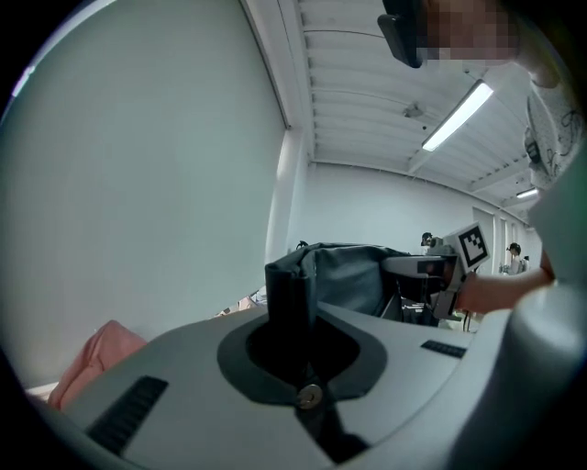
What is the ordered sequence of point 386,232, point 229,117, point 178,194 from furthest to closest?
point 386,232, point 229,117, point 178,194

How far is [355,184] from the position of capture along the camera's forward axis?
251.8cm

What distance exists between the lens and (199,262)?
61.6cm

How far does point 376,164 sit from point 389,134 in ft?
2.308

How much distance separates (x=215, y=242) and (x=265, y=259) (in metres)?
0.828

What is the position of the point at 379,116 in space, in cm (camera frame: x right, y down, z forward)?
(116.9, -163.3, 140.6)

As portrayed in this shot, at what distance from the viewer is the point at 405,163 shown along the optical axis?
2224 mm

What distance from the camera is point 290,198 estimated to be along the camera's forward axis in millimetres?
1550

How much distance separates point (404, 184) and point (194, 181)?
3.372 m

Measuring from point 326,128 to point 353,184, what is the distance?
1151 mm

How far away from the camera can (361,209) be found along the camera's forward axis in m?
2.470

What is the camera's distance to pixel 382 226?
7.830ft

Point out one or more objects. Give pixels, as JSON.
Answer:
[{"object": "backpack", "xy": [292, 295]}]

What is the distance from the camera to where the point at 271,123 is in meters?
1.166

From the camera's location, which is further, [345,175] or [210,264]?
[345,175]

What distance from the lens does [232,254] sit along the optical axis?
903 millimetres

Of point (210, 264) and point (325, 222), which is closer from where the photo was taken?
point (210, 264)

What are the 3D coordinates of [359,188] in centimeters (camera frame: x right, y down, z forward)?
(126.6, -87.4, 250.2)
